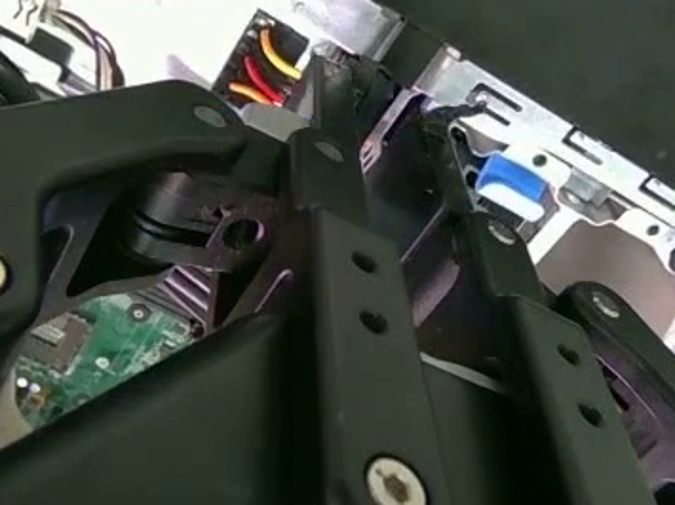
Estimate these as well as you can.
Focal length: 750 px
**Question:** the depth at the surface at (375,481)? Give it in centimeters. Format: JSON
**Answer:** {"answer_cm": 6.7}

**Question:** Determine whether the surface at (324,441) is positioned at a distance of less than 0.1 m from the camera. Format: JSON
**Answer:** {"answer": true}

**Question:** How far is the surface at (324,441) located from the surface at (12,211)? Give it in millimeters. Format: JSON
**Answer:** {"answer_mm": 40}

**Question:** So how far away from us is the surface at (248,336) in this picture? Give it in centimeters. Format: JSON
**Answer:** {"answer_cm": 8.3}

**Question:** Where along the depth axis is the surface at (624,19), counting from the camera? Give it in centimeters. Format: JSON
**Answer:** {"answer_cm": 14.5}

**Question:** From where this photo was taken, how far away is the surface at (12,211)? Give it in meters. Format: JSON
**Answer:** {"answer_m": 0.077}

